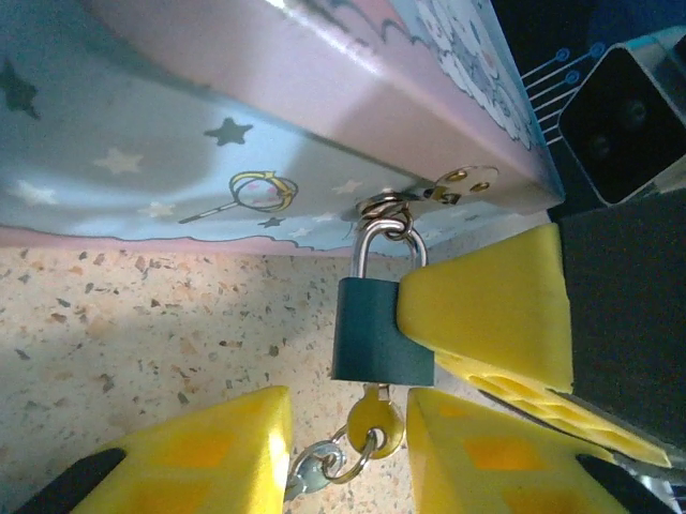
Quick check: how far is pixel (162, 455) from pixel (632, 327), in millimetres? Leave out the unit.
87
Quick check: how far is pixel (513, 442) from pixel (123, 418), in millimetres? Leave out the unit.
75
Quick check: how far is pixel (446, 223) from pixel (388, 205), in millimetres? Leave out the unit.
49
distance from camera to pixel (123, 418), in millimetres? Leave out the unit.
84
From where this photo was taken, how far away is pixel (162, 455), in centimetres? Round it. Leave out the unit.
6
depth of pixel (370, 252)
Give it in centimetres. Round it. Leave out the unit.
18
